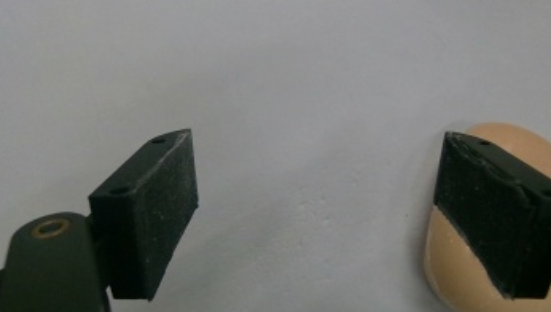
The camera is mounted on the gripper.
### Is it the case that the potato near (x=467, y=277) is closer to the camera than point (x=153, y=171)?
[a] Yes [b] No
[b]

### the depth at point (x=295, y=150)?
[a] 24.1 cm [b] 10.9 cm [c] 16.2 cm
[c]

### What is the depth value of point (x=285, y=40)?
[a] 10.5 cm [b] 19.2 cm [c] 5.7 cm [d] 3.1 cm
[b]

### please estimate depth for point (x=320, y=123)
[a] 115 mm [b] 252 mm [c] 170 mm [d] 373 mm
[c]

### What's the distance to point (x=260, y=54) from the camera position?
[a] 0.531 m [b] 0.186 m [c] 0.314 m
[b]

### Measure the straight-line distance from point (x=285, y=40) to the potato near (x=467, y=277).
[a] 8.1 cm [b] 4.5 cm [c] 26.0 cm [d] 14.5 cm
[d]

